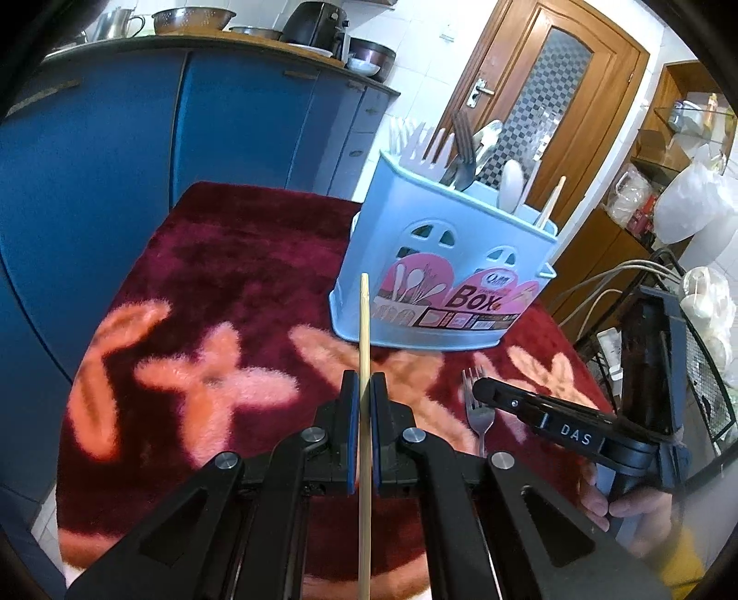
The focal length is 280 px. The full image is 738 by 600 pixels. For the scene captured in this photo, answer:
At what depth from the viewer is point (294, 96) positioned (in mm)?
605

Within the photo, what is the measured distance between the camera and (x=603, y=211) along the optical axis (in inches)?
38.01

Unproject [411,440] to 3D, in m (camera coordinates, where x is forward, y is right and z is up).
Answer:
(0.076, 0.013, -0.038)

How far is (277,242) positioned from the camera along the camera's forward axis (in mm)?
293

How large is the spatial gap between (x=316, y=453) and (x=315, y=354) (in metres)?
0.134

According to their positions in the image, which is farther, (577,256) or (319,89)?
(577,256)

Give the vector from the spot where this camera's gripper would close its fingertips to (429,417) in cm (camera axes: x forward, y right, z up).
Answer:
(6.6, 4.6, -4.6)

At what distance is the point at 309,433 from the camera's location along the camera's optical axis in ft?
0.261

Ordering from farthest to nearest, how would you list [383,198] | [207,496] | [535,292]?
[535,292], [383,198], [207,496]

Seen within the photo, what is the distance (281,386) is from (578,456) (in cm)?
29.0

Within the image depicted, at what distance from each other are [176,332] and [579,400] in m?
0.421

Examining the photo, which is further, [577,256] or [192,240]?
[577,256]

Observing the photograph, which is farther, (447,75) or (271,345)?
(447,75)

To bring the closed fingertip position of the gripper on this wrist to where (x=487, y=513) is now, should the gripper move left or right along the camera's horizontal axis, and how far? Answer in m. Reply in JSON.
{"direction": "right", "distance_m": 0.033}

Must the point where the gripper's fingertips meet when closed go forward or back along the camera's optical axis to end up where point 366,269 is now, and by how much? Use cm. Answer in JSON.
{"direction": "forward", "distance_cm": 6.3}

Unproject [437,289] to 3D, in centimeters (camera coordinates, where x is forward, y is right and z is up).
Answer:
(20.1, 5.0, 1.3)

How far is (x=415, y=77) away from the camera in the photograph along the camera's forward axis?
1.115 m

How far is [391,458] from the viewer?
7.1cm

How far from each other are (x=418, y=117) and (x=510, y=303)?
144.4 centimetres

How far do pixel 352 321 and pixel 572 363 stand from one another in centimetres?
34.0

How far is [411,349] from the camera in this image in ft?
0.811

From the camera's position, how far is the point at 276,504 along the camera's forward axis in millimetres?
51

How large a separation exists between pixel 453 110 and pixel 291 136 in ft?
3.091

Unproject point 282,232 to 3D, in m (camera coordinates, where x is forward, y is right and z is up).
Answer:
(0.309, -0.099, 0.087)

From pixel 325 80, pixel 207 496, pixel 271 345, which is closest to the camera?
pixel 207 496

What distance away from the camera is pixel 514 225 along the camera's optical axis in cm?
16.8

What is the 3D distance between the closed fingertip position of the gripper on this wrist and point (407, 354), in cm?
11.5
